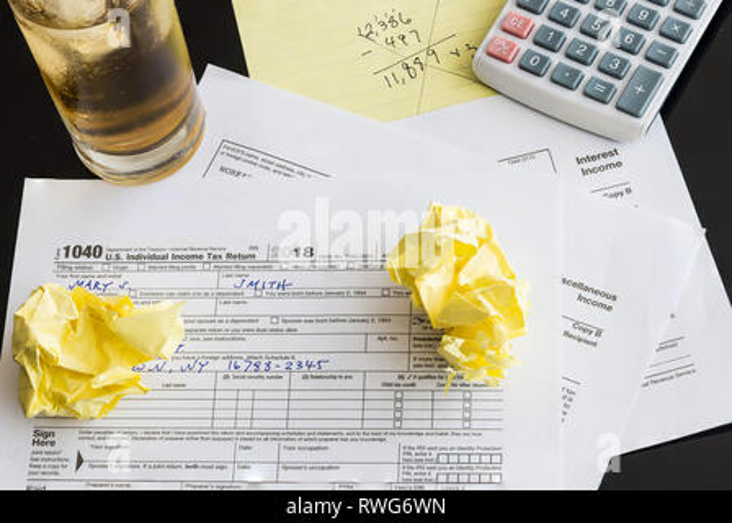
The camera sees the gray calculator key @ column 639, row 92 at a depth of 0.589 meters.
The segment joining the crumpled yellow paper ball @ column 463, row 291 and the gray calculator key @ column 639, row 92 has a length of 0.116 meters.
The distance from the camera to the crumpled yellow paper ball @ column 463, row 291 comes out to 0.553 meters.
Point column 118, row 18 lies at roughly 0.536 meters from the camera.
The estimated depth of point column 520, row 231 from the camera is 0.578 meters.
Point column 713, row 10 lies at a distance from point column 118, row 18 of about 0.247 meters.
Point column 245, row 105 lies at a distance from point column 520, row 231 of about 0.129 meters.
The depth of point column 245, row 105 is 0.609 meters.
